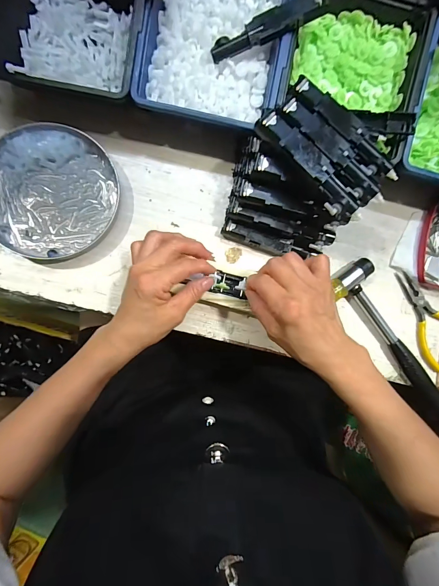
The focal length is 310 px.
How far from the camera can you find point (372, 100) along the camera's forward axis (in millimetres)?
344

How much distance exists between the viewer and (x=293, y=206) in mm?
318

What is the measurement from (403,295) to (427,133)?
0.190m

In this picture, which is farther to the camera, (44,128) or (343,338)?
(44,128)

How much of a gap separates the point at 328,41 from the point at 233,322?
32.4 cm

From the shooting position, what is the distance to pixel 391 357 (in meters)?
0.368

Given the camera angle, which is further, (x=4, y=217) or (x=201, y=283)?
(x=4, y=217)

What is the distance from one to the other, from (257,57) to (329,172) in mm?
165

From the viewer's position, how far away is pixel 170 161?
0.367m

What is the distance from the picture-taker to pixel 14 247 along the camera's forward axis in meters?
0.336

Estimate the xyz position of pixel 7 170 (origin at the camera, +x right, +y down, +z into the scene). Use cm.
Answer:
(-23.3, -13.5, 34.1)

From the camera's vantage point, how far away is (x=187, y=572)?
171 millimetres

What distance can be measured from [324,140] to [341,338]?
0.181 metres

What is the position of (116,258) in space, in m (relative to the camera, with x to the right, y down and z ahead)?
(-0.117, -0.038, 0.349)

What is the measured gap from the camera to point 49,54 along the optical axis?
34.2 centimetres

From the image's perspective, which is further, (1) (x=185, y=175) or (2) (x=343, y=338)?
(1) (x=185, y=175)

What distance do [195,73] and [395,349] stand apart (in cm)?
38.1

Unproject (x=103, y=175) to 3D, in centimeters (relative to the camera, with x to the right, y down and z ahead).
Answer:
(-13.4, -13.5, 35.7)

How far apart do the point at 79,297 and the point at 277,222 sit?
0.764 feet

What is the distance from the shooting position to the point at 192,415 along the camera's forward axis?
35.6cm

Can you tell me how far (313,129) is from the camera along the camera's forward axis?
283 millimetres
